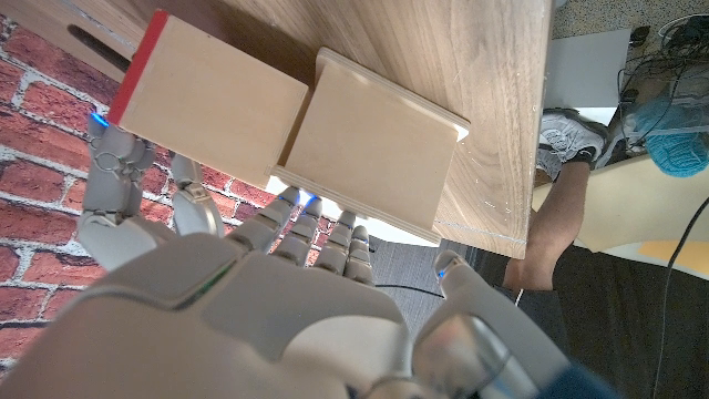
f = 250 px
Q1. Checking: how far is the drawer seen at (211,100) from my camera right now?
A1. The drawer seen at (211,100) has a depth from the camera of 7.8in.

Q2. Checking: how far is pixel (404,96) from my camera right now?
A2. Pixel (404,96) has a depth from the camera of 8.5in.

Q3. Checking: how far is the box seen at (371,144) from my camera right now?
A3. The box seen at (371,144) has a depth from the camera of 8.3in.

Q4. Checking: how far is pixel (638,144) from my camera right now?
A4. Pixel (638,144) has a depth from the camera of 40.8in.

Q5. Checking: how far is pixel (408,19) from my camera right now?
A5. Pixel (408,19) has a depth from the camera of 6.4in.

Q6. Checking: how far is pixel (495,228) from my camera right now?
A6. Pixel (495,228) has a depth from the camera of 20.9in.

